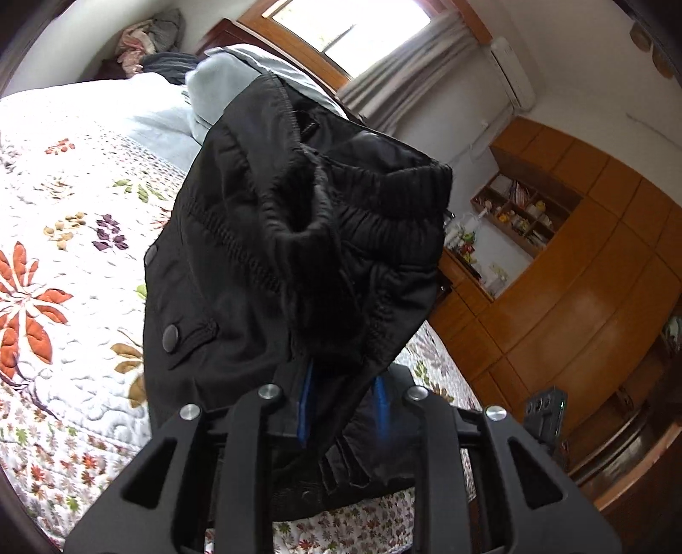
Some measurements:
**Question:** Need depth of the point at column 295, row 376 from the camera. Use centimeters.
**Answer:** That's 9 cm.

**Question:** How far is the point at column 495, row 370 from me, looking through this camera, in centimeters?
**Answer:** Depth: 148 cm.

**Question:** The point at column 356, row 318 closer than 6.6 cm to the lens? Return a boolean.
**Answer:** False

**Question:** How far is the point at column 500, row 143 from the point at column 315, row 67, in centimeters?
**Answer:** Estimated: 194 cm.

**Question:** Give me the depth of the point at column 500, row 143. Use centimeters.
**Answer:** It's 207 cm away.

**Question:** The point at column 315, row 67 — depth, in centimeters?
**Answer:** About 143 cm from the camera.

